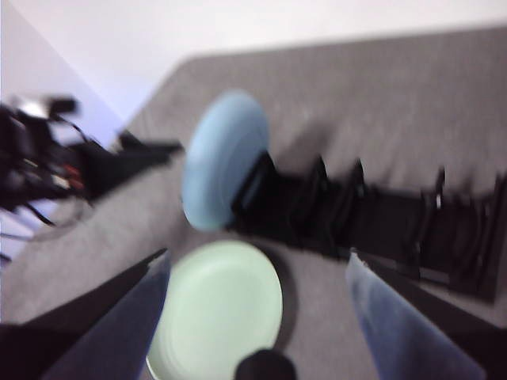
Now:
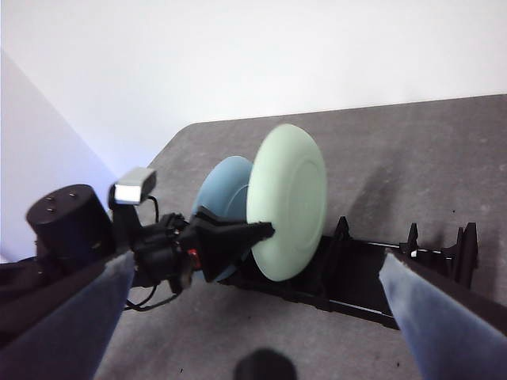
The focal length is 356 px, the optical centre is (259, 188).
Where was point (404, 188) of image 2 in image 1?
[430, 127]
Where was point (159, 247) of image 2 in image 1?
moved
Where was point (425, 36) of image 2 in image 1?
out of view
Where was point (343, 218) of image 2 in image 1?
[358, 161]
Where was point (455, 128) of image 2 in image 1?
[494, 60]
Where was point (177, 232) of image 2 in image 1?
moved
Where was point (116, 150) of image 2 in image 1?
[112, 85]
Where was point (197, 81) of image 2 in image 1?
[197, 3]
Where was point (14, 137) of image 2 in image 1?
[3, 68]
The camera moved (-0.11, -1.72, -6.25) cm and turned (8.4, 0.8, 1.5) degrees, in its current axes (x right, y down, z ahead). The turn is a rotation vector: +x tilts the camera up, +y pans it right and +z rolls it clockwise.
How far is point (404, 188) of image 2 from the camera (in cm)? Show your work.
In image 1: (430, 127)
Lens distortion: small
Without the rotation = (430, 127) rotated by (-8.4, -0.8, -1.5) degrees = (420, 176)
Disparity in x = 420 - 404 = 16 px
Pixels from centre = 420 - 259 = 161 px
Depth = (focal length * move right - pixels from centre * move ahead) / disparity = (356 * (-0.11) - 161 * (-6.25)) / 16 = (-39.16 - (-1006.25)) / 16 = 967.09 / 16 = 60.4 cm
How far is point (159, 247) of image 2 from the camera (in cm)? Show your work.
In image 1: it moved, so can't triangulate
Depth: about 37.1 cm
